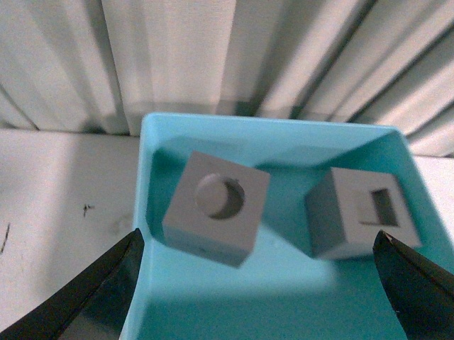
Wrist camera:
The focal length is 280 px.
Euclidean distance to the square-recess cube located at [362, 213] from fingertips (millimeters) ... 260
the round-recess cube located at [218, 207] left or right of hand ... left
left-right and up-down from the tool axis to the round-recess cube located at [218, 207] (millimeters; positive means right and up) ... [-17, -104]
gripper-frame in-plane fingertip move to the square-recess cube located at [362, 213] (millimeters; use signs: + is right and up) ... [144, -128]
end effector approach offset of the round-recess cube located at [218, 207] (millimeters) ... 155
